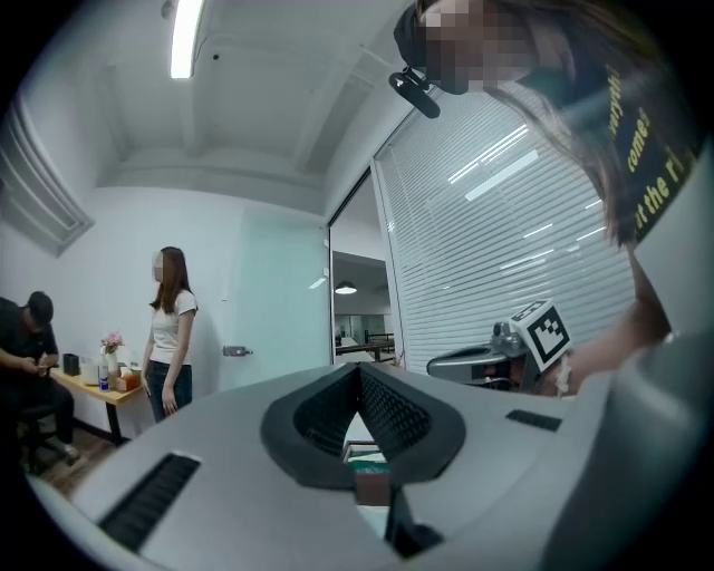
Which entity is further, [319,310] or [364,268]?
[364,268]

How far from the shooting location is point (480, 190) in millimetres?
498

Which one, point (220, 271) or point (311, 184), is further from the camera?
point (311, 184)

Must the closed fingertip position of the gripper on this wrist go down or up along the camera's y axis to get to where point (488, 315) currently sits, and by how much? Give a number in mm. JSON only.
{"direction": "down", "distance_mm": 46}

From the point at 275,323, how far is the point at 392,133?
174.5 cm

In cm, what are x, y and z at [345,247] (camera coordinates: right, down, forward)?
(-13.9, -49.1, 216.6)

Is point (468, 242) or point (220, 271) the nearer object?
point (468, 242)

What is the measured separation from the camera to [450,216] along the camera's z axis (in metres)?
0.614

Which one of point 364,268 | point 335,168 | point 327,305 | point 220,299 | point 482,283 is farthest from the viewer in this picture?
point 364,268

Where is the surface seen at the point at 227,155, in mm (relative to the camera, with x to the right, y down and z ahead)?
(-1692, -1698, 1557)

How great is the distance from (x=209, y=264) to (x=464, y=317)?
71.03 inches

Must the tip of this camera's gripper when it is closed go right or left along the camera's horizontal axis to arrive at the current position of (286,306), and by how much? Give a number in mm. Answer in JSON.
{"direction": "left", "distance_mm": 629}

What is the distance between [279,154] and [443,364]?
2859 millimetres

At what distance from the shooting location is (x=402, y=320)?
750 millimetres

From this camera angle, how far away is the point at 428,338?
634 mm

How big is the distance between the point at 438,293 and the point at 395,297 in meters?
0.220

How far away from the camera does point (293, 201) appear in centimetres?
195.9

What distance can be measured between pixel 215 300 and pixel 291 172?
1941 millimetres

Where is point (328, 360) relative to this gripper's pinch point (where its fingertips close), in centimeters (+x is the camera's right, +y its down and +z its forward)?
(-26.1, 65.6, 135.8)

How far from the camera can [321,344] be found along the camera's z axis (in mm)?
1486

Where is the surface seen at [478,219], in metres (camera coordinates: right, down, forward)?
(0.444, -0.238, 0.512)

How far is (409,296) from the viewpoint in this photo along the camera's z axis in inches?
29.43

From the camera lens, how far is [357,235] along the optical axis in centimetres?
233.3

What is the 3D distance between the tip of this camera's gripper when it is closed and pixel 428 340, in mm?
620

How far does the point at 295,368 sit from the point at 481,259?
4.902ft

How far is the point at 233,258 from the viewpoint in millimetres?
1305

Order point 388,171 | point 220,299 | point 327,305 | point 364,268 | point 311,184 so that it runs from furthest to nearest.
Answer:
point 364,268 → point 311,184 → point 327,305 → point 220,299 → point 388,171
